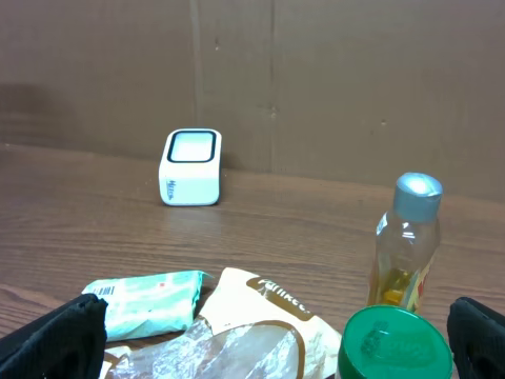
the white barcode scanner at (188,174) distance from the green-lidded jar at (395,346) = 38.3 cm
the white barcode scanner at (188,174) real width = 8.9 cm
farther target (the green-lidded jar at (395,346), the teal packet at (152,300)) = The teal packet
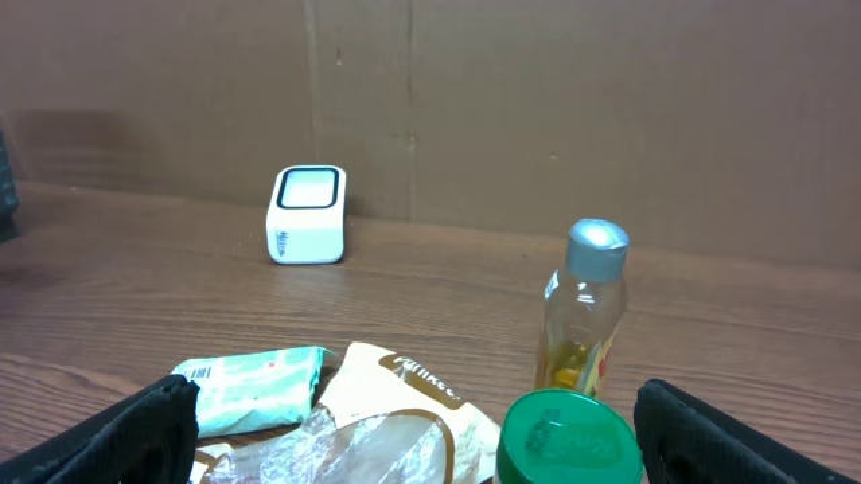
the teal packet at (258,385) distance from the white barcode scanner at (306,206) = 25.5 cm
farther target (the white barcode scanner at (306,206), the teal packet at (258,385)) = The white barcode scanner
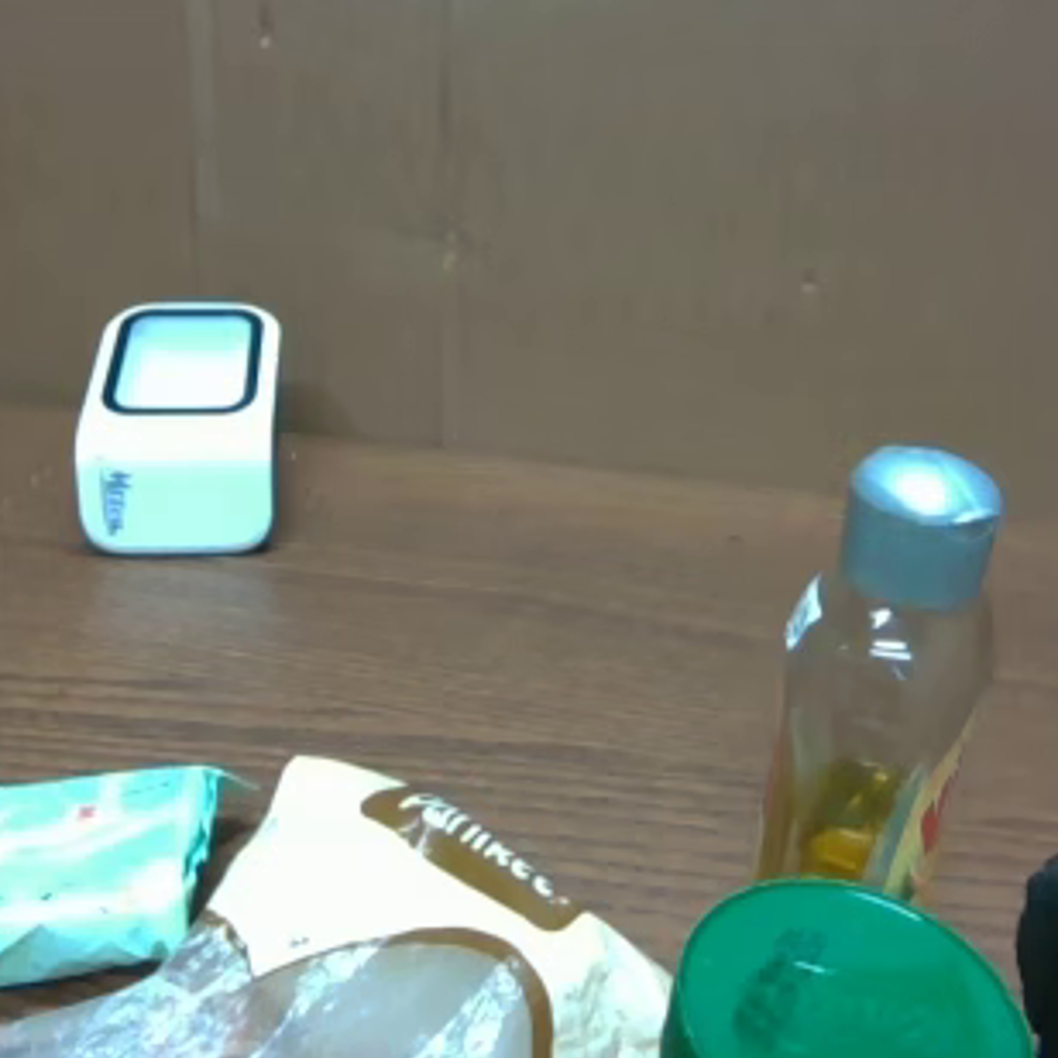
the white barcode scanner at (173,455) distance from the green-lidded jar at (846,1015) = 38.2 cm
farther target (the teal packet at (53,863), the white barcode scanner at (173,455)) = The white barcode scanner
